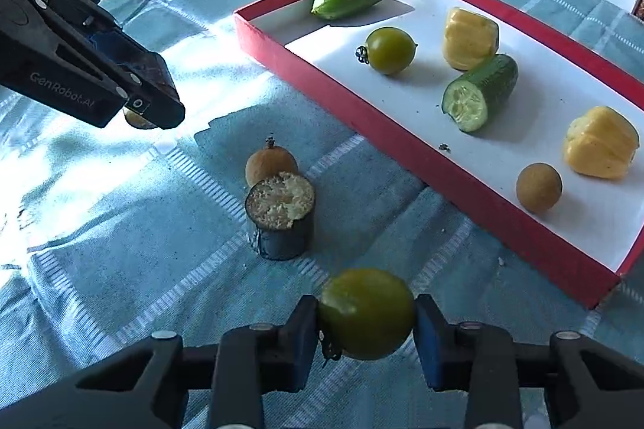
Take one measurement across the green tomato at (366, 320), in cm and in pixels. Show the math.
True size ≈ 2.9 cm
Opposite edges: (366, 267), (366, 360)
Apparent size = 360 − 267 = 93 px
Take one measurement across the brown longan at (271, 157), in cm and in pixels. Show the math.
True size ≈ 2.5 cm
Opposite edges: (246, 165), (290, 152)
Apparent size = √((290 − 246)² + (165 − 152)²) = 46 px
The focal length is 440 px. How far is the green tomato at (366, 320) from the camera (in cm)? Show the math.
Distance = focal length × true size / apparent size = 440 × 2.9 / 93 = 13.7 cm
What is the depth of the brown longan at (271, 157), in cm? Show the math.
Distance = focal length × true size / apparent size = 440 × 2.5 / 46 = 23.9 cm
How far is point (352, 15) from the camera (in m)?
0.364
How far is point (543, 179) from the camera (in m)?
0.234
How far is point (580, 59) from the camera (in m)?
0.319
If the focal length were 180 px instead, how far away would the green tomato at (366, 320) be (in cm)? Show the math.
Distance = focal length × true size / apparent size = 180 × 2.9 / 93 = 5.6 cm
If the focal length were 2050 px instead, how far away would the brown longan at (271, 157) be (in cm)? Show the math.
Distance = focal length × true size / apparent size = 2050 × 2.5 / 46 = 111.4 cm
